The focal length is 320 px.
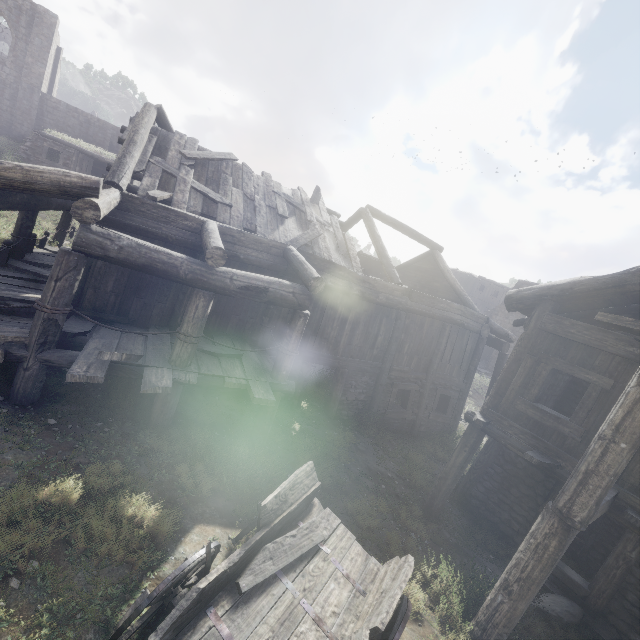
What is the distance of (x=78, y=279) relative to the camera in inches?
223

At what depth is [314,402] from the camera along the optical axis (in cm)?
1200

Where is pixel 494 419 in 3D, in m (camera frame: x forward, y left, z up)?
(7.80, -4.25, -2.43)

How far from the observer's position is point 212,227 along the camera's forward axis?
7.71m

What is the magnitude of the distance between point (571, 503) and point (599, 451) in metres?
0.83

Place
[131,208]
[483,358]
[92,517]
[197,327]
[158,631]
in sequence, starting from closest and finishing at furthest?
[158,631] → [92,517] → [197,327] → [131,208] → [483,358]

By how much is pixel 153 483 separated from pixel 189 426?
2.28 metres

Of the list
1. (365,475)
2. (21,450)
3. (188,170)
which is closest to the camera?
(21,450)

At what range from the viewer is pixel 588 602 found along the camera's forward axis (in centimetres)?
749

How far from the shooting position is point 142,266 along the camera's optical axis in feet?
19.4

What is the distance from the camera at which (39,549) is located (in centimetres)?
358

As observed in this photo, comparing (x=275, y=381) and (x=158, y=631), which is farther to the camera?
(x=275, y=381)

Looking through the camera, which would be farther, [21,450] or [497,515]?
[497,515]

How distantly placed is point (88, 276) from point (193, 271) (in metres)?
3.16

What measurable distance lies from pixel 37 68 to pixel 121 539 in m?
39.1

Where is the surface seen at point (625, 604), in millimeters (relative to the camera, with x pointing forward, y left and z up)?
(7074, -6754, -6289)

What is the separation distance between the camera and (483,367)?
3353 centimetres

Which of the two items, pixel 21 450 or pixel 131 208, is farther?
pixel 131 208

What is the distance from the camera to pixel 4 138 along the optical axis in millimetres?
25859

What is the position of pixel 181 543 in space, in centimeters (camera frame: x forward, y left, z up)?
(442, 191, -309)

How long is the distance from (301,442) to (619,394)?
6911 mm

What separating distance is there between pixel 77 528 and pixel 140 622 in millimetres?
1318

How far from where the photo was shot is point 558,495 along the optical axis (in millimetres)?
4711
